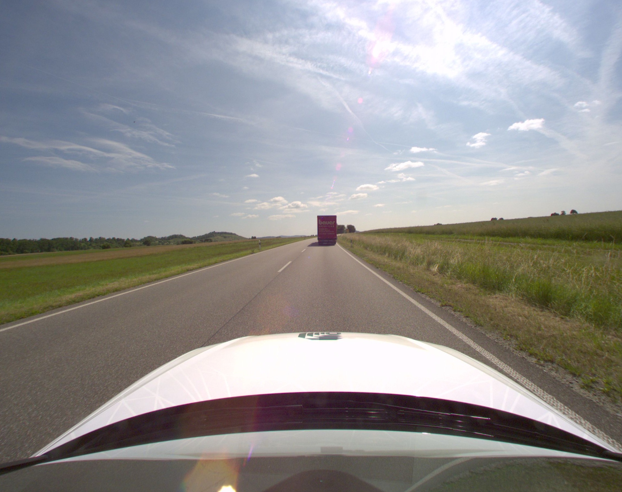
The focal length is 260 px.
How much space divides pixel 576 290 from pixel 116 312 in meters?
9.18

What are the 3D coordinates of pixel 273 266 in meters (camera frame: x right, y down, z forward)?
(-1.79, 0.97, 12.73)

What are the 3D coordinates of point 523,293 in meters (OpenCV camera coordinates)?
(4.73, 1.03, 5.80)

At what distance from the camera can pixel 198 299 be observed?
647 cm

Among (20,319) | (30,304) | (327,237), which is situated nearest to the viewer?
(20,319)

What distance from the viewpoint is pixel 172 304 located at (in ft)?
20.4

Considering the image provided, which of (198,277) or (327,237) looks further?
(327,237)

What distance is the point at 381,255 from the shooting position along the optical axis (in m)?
17.6

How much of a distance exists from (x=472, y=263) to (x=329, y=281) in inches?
173

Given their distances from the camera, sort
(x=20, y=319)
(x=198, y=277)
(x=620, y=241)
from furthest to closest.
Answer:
(x=620, y=241), (x=198, y=277), (x=20, y=319)

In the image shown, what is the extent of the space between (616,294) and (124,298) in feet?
34.8

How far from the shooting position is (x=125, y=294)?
24.2ft

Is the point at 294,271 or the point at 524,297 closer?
the point at 524,297

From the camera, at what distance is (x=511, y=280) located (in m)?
6.42

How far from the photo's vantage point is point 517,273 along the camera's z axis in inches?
250

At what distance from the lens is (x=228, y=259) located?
57.6 ft

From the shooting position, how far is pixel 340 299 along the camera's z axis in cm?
619

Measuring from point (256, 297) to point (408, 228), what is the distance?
39739mm

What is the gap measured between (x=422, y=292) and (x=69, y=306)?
8.55m

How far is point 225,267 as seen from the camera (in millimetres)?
13028

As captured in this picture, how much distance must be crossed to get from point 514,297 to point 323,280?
5.02 meters

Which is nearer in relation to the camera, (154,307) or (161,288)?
(154,307)

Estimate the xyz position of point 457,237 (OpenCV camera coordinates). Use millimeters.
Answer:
(13486, -754, 23903)
